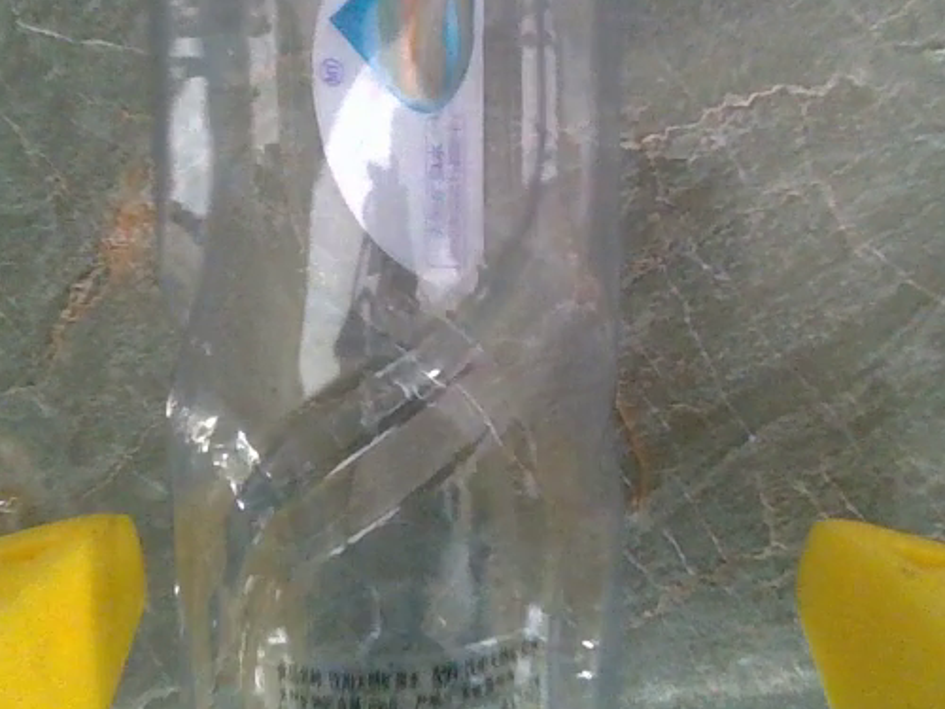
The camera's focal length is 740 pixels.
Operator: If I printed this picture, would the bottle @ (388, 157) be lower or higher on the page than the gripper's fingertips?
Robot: Higher
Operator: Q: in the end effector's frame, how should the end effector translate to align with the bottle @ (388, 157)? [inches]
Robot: Left: 0.5 inches / up: 1.5 inches
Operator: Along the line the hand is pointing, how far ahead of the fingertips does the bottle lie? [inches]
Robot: Around 1.7 inches
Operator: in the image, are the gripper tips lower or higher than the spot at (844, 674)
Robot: Higher
